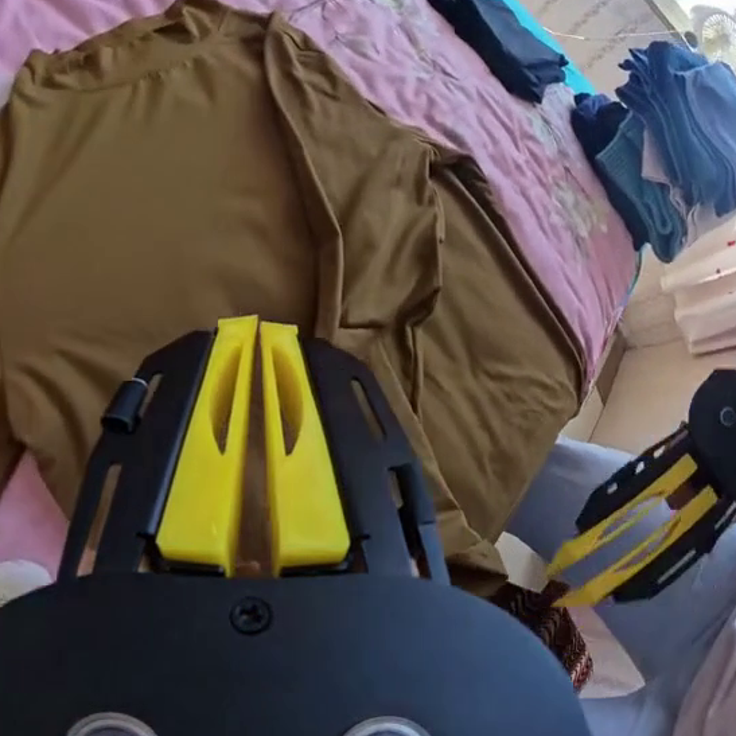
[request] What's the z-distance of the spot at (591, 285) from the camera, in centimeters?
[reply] 50.0 centimeters, roughly.
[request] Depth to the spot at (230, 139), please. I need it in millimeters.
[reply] The spot at (230, 139) sits about 253 millimeters away.
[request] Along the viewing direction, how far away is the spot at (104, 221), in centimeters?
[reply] Its depth is about 19.9 centimeters.
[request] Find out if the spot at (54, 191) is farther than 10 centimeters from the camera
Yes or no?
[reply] Yes
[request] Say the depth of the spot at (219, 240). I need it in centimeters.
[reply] Roughly 23.9 centimeters from the viewpoint.
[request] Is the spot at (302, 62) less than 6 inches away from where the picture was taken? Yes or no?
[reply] No
